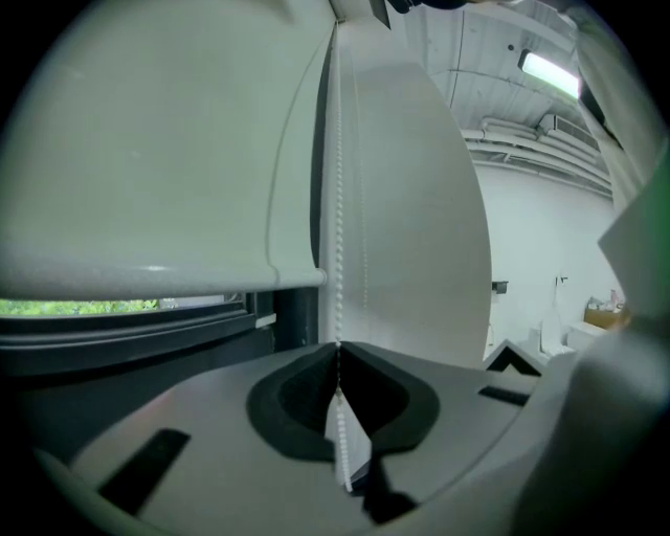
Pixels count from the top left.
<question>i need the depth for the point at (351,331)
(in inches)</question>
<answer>8.0</answer>
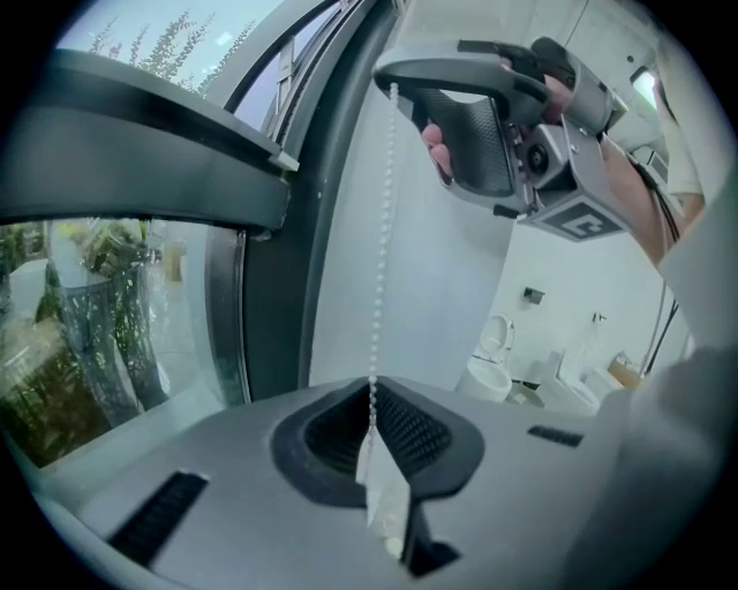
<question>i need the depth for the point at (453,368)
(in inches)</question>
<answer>8.7</answer>
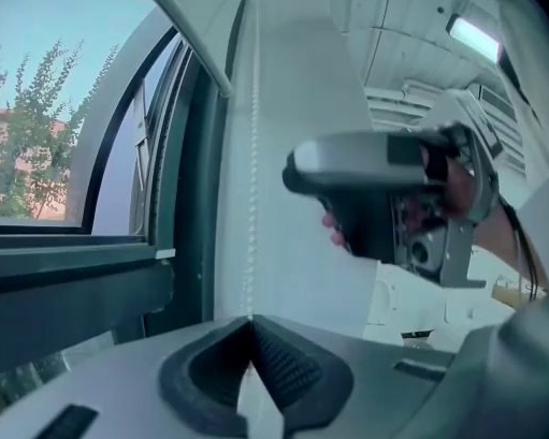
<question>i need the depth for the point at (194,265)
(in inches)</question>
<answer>7.7</answer>
